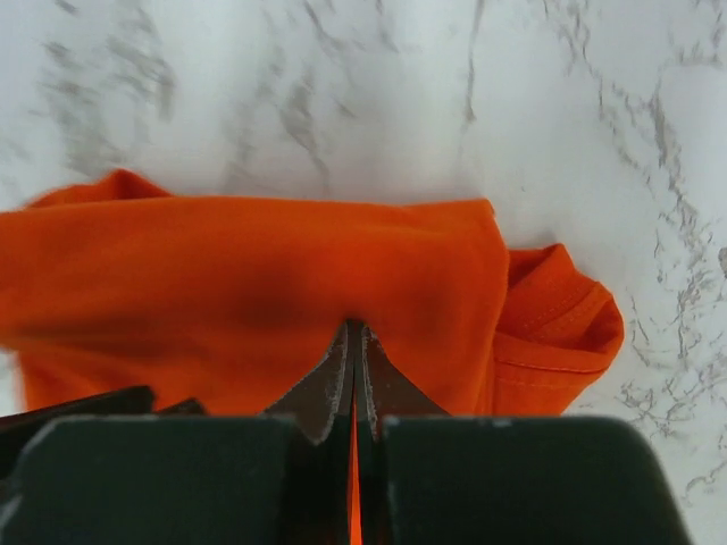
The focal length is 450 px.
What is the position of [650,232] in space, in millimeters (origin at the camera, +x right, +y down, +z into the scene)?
(119, -17, 181)

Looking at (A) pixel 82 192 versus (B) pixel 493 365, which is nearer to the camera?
(B) pixel 493 365

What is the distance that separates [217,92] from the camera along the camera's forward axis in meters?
0.196

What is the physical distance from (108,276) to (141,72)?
0.107m

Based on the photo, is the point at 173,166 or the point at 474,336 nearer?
the point at 474,336

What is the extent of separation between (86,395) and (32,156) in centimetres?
12.2

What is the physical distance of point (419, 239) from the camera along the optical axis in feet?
0.485

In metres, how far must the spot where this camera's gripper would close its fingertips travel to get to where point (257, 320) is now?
0.035

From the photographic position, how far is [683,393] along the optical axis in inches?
7.31

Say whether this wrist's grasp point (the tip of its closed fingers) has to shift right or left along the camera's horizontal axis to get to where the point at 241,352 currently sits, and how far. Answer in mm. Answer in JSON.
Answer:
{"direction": "left", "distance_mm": 42}

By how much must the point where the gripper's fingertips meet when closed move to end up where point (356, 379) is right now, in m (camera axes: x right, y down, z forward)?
(0.001, 0.003, -0.050)

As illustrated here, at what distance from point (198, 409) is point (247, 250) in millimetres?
57

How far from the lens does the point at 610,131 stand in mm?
179

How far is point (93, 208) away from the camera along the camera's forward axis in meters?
0.150

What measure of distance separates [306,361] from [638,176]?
0.500 feet

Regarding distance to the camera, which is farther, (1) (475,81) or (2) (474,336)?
(1) (475,81)

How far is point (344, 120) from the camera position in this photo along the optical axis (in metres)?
0.191

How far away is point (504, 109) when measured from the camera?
7.20 inches

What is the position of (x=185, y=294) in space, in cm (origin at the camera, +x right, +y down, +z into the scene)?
(-5.9, 0.7, 14.9)

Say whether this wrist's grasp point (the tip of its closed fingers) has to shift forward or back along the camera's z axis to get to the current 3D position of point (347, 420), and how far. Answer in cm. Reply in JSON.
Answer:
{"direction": "back", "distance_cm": 7.3}

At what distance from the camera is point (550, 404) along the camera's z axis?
16.9 centimetres

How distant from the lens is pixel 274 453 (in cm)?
3.3

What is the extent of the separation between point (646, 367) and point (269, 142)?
18.9 cm

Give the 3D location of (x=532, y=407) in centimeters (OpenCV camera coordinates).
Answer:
(6.6, 5.1, 16.9)

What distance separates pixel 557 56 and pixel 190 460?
0.201 metres
